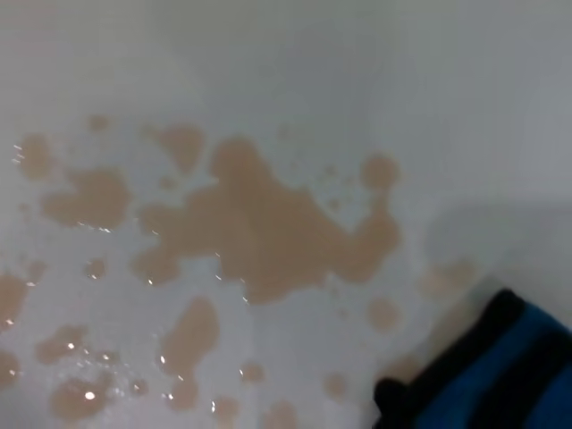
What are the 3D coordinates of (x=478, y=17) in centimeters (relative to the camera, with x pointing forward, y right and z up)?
(22.8, 7.8, 8.3)

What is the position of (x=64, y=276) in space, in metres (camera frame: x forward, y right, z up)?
(0.219, -0.091, -0.024)

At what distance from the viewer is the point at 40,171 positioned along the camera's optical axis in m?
0.222

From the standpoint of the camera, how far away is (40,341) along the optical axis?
0.709 feet

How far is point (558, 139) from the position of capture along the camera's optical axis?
0.220 metres

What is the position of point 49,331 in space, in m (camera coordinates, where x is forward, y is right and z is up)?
(0.217, -0.096, -0.046)

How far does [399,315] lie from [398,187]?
0.052 m

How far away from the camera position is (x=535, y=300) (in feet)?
0.711

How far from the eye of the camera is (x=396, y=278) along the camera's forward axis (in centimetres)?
21.9

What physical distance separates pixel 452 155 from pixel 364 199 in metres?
0.040

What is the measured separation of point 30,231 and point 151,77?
80 mm

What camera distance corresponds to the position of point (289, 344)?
217 mm

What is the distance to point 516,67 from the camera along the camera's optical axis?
22.5 cm

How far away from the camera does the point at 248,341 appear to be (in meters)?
0.217

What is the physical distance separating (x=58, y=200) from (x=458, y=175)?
163 millimetres

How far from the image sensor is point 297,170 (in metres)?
0.223

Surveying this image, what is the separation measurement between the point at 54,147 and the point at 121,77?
0.130 ft

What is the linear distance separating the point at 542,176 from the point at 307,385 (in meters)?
0.126
